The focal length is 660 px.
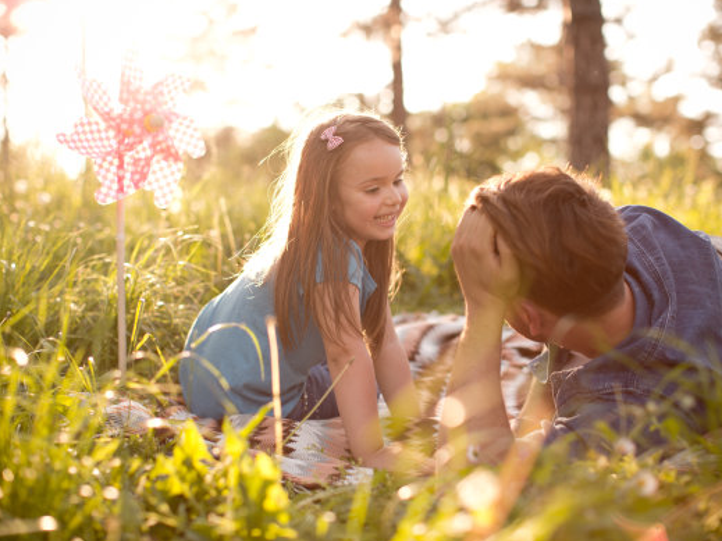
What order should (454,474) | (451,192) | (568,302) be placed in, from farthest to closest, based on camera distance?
(451,192), (568,302), (454,474)

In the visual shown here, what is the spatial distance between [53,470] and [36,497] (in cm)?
9

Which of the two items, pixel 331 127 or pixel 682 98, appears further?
pixel 682 98

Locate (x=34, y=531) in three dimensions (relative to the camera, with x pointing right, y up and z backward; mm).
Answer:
(-543, -435, -1118)

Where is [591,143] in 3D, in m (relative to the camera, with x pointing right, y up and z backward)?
(2.33, 1.28, -6.59)

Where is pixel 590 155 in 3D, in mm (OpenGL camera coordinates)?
(2312, 1163, -6576)

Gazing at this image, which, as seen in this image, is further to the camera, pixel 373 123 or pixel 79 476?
pixel 373 123

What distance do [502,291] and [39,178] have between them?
471cm

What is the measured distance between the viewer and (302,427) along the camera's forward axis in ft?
7.64

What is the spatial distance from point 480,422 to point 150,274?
1.85m

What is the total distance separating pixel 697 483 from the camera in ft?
3.87

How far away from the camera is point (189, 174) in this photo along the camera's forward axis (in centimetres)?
689

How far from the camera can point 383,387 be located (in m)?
2.72

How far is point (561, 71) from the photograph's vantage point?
1855cm

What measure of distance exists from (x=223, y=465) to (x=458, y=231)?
2.93 ft

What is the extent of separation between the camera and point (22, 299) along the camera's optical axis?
270cm

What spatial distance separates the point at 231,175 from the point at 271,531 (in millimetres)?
7678

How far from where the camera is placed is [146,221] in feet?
14.5

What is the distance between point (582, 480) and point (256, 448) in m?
1.24

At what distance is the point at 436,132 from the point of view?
95.7ft

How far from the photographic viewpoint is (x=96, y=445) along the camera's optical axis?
1.57m

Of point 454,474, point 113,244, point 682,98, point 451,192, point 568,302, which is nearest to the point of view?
point 454,474
